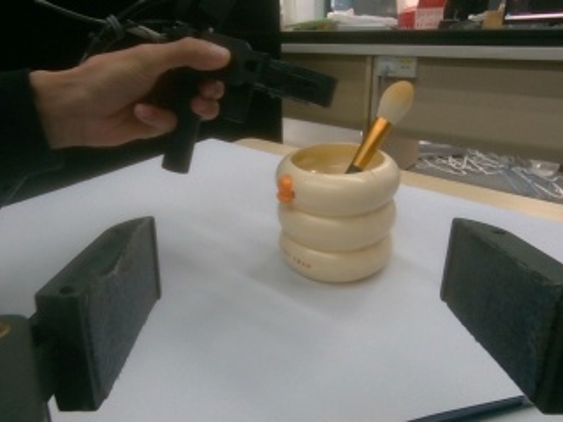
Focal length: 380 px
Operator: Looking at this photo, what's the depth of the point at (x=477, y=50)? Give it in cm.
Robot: 138.5 cm or so.
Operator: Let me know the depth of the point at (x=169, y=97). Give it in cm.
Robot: 30.7 cm, roughly.
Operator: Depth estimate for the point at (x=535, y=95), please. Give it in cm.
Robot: It's roughly 144.0 cm from the lens.
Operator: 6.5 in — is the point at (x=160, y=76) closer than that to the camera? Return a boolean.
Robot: False
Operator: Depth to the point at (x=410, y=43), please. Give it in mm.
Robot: Approximately 1483 mm.
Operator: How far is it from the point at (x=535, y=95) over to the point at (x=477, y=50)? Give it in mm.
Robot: 286 mm
